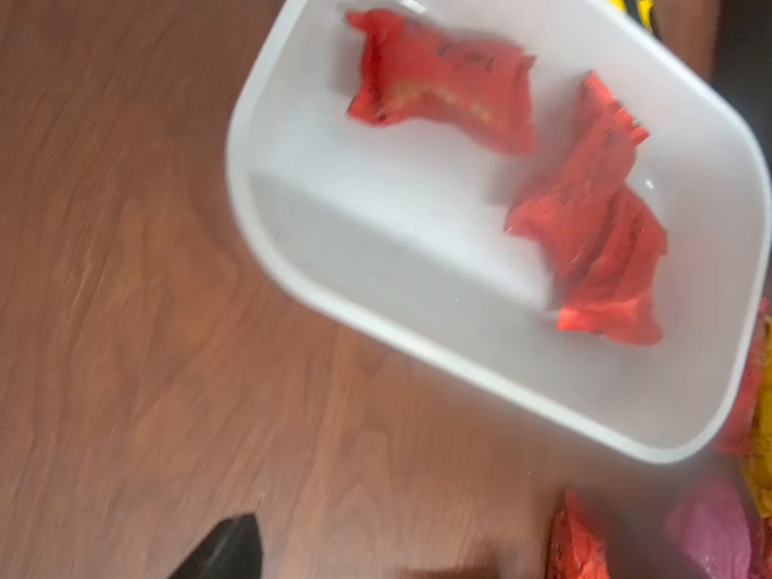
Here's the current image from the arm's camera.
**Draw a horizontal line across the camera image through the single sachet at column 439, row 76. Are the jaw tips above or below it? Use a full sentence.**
In the camera image, the jaw tips are below the single sachet at column 439, row 76.

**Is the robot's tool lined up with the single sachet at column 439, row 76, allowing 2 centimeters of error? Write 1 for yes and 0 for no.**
0

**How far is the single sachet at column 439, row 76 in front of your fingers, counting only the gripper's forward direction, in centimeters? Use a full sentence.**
The axial distance from the jaws to the single sachet at column 439, row 76 is 16.6 centimeters.

